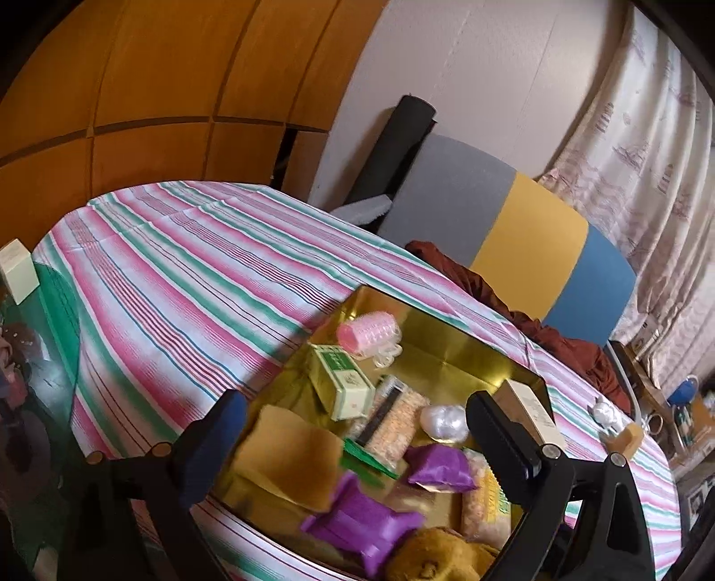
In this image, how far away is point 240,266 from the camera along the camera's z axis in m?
0.356

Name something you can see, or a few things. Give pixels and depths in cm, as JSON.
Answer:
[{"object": "gold tray", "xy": [452, 353], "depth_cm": 33.1}, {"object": "white crinkled ball", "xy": [443, 420], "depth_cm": 21.4}, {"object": "pink hair roller", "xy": [369, 333], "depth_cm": 29.1}, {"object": "cream carton", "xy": [532, 411], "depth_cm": 21.5}]

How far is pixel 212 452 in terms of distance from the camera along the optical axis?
0.242 ft

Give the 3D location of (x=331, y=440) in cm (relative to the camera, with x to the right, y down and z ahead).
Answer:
(-1.6, 8.7, 17.2)

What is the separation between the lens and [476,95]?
86.6cm

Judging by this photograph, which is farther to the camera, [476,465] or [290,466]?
[476,465]

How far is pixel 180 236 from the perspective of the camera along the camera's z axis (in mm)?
361

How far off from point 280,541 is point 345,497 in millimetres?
57

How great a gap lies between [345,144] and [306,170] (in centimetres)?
25.0

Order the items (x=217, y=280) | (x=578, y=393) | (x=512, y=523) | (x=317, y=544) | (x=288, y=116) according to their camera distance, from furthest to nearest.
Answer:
(x=288, y=116) → (x=578, y=393) → (x=217, y=280) → (x=512, y=523) → (x=317, y=544)

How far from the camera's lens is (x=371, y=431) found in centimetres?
20.4

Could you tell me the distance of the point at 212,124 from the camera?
0.590 meters

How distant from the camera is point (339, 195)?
137.8cm

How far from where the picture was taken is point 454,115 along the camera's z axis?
959 millimetres

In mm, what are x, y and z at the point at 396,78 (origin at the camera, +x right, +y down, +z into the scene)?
(201, -1130, 953)

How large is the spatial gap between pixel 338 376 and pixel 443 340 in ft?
0.560

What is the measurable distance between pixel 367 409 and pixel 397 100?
4.510ft

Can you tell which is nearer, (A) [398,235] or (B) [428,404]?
(B) [428,404]
